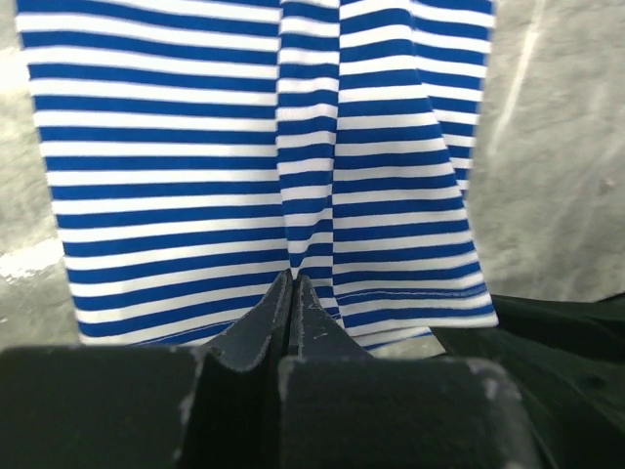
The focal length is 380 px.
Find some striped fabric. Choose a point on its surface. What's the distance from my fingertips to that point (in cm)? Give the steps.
Where the fingertips would meet: pixel (295, 282), depth ≈ 14.9 cm
Striped fabric: pixel (232, 142), depth ≈ 14.6 cm
Forward = object depth - fingertip depth = 14.6 - 14.9 = -0.3 cm
Right of the fingertips ≈ -2.4 cm
Down from the fingertips ≈ -5.4 cm
Straight-line distance = √(forward² + right² + down²) = √((-0.3)² + (-2.4)² + (-5.4)²) = 5.9 cm
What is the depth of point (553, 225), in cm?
20.8
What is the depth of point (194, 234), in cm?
14.9
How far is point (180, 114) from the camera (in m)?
0.138
